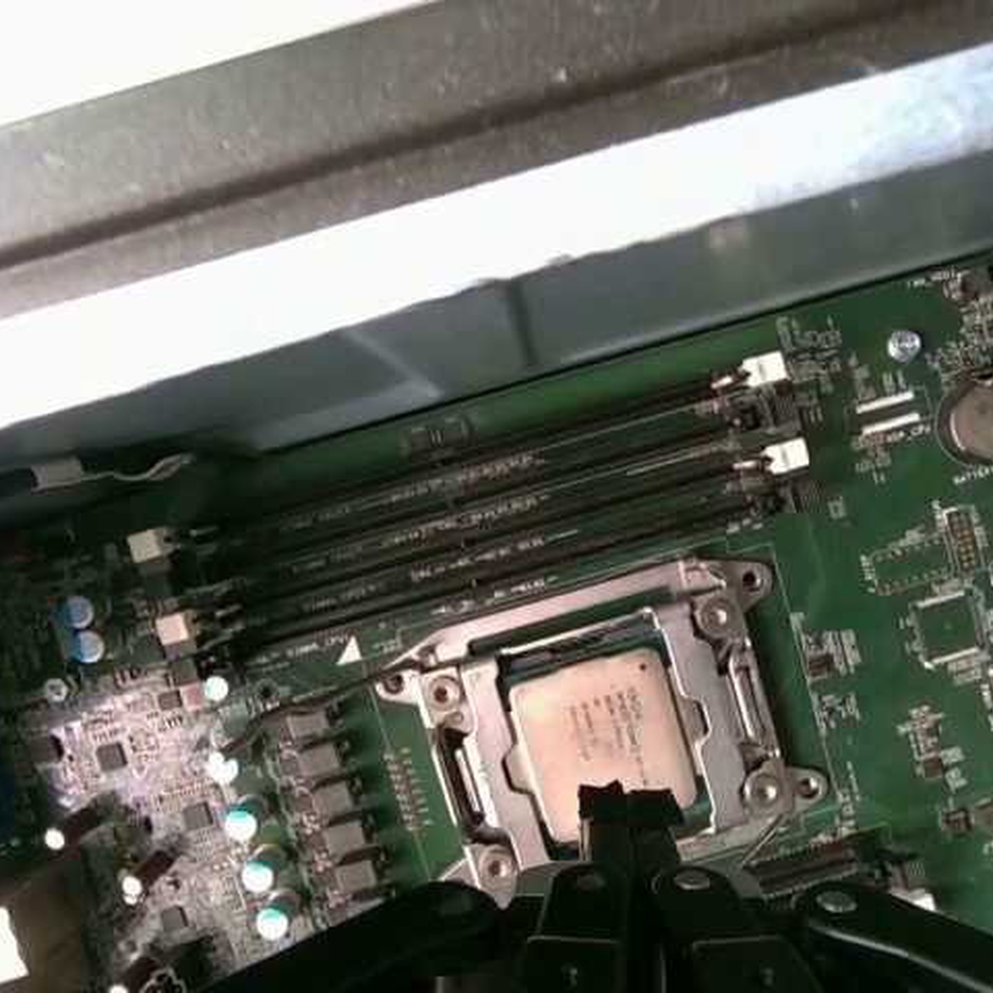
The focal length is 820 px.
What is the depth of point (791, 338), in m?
0.204
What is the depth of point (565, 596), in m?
0.205
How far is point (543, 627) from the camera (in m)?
0.205
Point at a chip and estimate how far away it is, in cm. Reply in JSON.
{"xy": [598, 723], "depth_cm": 20.0}
